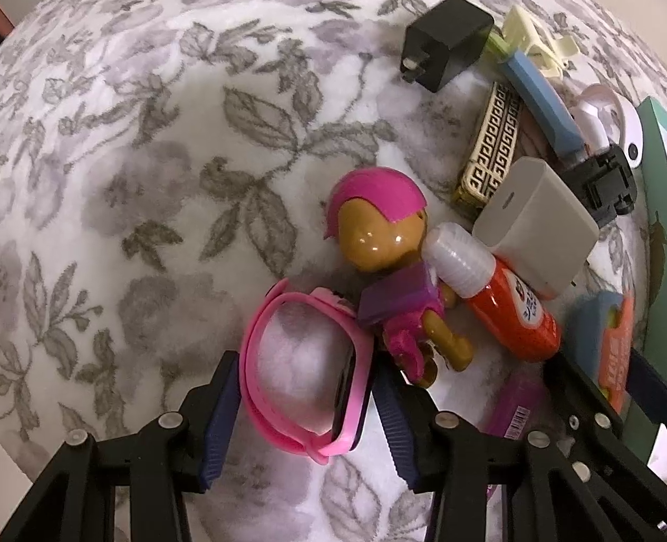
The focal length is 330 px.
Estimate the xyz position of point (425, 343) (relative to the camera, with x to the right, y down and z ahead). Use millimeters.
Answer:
(30, 23, 99)

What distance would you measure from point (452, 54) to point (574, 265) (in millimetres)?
111

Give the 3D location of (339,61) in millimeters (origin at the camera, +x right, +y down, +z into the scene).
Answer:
(6, -119, 156)

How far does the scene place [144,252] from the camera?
0.440 ft

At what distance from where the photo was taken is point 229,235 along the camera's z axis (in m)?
0.136

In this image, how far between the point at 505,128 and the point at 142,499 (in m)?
0.191

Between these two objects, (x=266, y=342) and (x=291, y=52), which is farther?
(x=291, y=52)

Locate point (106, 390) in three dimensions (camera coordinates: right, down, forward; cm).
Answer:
(-10.9, 5.8, 12.1)

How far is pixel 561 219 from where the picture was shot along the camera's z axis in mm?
97

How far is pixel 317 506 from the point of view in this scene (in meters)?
0.113

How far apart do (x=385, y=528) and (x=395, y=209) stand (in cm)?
13.5

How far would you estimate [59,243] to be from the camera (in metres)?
0.135

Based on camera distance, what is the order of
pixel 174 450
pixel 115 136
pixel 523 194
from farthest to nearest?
1. pixel 115 136
2. pixel 523 194
3. pixel 174 450

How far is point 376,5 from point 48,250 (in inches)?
10.51

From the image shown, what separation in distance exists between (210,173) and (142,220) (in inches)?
1.62

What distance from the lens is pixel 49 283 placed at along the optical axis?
13.1 centimetres

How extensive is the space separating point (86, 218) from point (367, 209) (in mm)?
150

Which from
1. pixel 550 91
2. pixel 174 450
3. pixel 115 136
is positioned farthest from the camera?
pixel 115 136

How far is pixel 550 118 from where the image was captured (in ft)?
0.397

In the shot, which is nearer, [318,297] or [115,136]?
[318,297]

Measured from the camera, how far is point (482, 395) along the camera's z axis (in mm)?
123

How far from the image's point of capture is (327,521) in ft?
0.364

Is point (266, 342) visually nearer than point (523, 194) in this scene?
No
